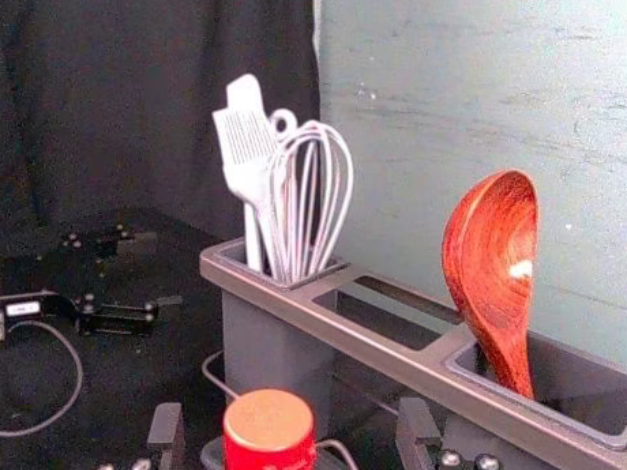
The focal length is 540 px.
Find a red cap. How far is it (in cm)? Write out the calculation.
Pixel: (269, 423)
Edges: (224, 446), (314, 446)
Size in the image = 314 − 224 = 90 px
Actual size ≈ 2.8 cm
Depth = focal length × actual size / size in the image = 540 × 2.8 / 90 = 16.8 cm
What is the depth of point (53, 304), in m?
0.39
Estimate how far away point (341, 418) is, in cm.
41.2
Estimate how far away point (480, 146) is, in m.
0.76
